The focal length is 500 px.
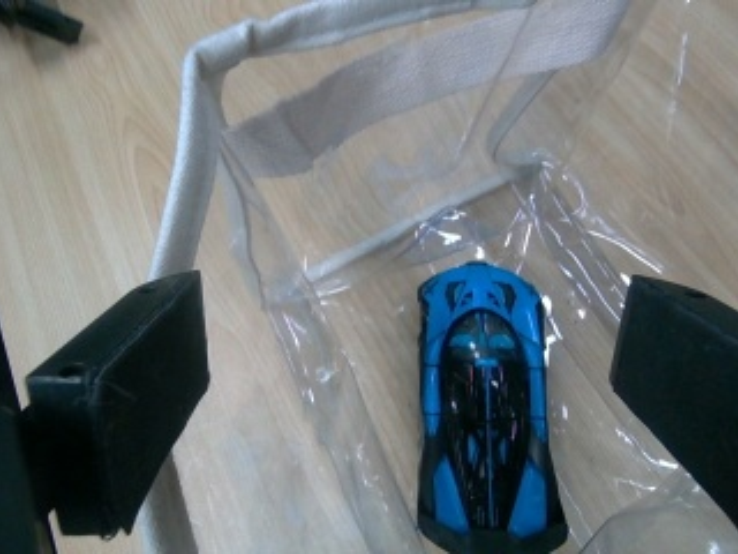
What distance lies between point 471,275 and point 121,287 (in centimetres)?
22.1

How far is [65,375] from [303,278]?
0.826ft

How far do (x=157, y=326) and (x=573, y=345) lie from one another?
0.26 metres

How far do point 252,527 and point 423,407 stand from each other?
0.369ft

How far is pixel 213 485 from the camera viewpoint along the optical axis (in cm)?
27.5

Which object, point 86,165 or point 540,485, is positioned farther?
point 86,165

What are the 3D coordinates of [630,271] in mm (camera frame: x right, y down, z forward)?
(156, -3, 300)

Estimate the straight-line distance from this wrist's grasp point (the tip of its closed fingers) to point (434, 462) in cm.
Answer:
16.2

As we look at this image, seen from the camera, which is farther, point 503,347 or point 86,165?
point 86,165

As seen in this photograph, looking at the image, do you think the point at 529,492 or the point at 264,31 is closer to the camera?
the point at 264,31

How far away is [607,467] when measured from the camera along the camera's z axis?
0.870ft

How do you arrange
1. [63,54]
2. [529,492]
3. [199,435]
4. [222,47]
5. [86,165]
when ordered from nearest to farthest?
[222,47]
[529,492]
[199,435]
[86,165]
[63,54]

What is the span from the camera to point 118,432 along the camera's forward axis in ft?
0.21

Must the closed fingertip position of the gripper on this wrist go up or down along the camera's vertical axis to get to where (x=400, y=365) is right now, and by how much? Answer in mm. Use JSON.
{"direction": "down", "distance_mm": 45}

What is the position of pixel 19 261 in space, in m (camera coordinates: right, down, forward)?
(-0.236, -0.010, 0.332)

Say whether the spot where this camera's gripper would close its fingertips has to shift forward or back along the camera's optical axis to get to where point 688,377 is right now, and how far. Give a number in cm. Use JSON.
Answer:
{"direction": "back", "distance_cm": 3.2}

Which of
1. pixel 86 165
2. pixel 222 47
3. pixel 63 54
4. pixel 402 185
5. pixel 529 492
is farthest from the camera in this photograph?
pixel 63 54

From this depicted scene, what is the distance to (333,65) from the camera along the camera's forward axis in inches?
14.49

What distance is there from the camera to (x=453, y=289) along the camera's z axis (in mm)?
284

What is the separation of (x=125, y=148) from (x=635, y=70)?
364mm

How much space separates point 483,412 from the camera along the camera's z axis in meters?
0.25

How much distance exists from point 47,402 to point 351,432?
0.23 m

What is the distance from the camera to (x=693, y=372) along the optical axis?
0.261 feet

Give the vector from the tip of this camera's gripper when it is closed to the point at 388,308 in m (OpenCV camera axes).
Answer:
(0.005, 0.012, 0.190)

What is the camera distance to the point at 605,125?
0.34 metres

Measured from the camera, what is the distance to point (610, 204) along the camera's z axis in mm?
316

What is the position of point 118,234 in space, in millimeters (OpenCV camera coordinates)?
(-169, -29, 334)
